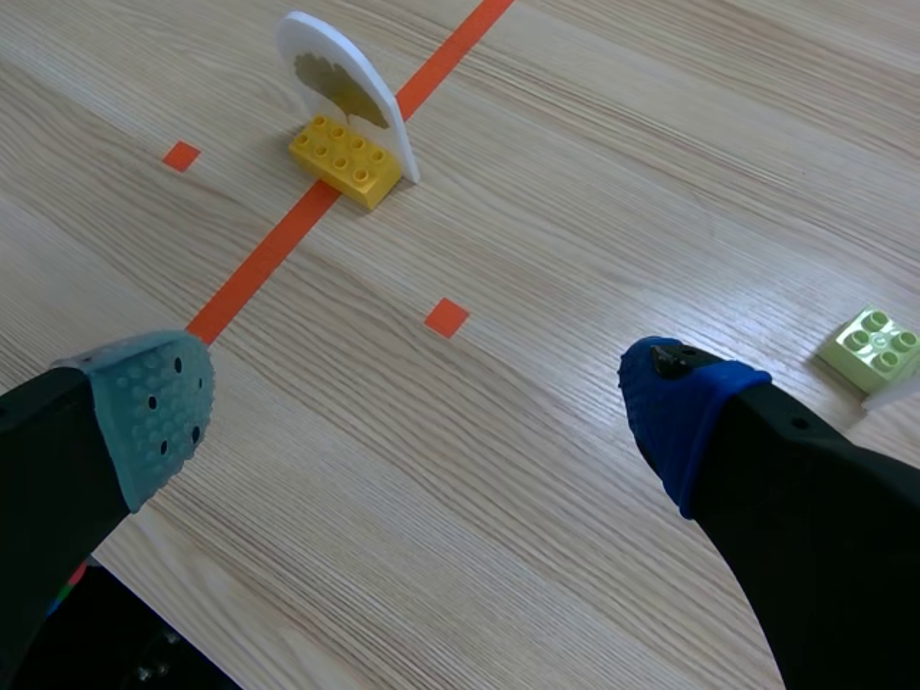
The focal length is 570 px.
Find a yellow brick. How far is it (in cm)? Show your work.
Position in the image: (327, 150)
Opposite edges: (299, 132), (390, 188)
Span in pixels = √((390 - 299)² + (188 - 132)²) = 107 px
True span ≈ 6.7 cm
Distance from the camera = focal length × true span / span in pixels = 570 × 6.7 / 107 = 35.7 cm
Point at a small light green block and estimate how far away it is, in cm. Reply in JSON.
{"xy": [877, 352], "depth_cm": 29.2}
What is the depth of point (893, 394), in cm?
28.8
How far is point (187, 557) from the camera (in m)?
0.286
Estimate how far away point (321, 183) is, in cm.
37.0
